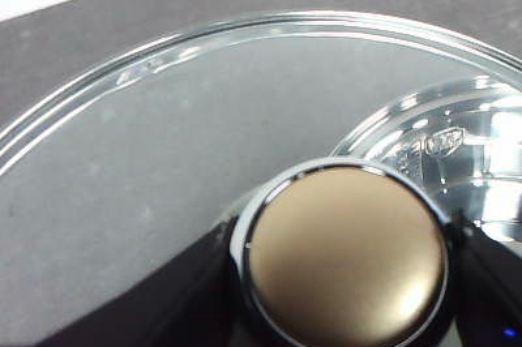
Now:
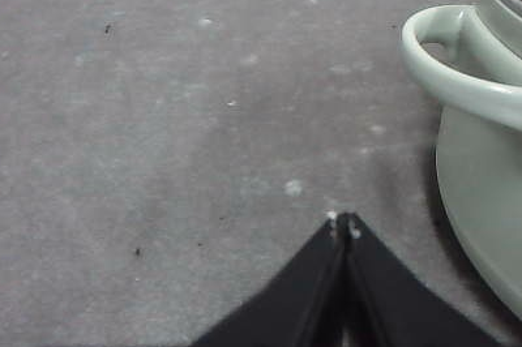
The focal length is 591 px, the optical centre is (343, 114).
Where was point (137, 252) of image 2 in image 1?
out of view
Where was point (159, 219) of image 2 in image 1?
out of view
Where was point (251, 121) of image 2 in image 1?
hidden
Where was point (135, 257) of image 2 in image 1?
out of view
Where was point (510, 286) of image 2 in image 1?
out of view
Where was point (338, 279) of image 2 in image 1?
on the gripper
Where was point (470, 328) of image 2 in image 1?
on the gripper
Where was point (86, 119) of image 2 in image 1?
out of view
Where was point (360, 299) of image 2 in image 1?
on the gripper
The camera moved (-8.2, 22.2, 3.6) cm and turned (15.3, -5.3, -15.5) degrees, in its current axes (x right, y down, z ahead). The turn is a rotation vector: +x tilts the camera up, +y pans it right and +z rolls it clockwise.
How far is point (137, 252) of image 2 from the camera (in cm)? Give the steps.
In image 1: out of view, so can't triangulate
Estimated depth ≈ 28.4 cm
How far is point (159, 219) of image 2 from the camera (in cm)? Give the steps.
In image 1: out of view, so can't triangulate
Estimated depth ≈ 30.2 cm
